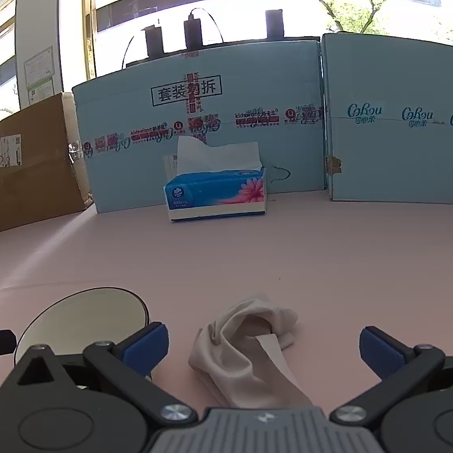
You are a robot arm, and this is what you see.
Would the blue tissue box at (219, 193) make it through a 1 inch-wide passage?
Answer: No
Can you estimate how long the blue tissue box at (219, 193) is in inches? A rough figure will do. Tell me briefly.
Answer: It's 6 inches long.
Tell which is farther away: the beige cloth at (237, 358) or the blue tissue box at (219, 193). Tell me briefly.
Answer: The blue tissue box is further away.
